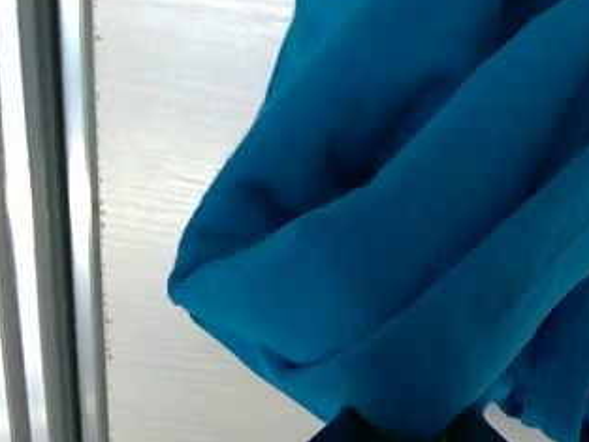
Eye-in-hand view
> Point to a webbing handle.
I don't see a webbing handle.
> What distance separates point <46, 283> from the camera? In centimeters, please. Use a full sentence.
The scene depth at point <46, 283> is 35 cm.
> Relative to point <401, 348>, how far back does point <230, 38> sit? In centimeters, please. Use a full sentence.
The range offset of point <230, 38> beyond point <401, 348> is 19 cm.
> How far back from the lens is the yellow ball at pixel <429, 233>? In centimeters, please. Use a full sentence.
I don't see any yellow ball in this image.
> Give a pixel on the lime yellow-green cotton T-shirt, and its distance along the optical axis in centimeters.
I don't see the lime yellow-green cotton T-shirt anywhere in the frame.
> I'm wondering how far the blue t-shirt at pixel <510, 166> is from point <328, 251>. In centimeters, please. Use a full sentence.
Point <328, 251> and the blue t-shirt at pixel <510, 166> are 4 cm apart.
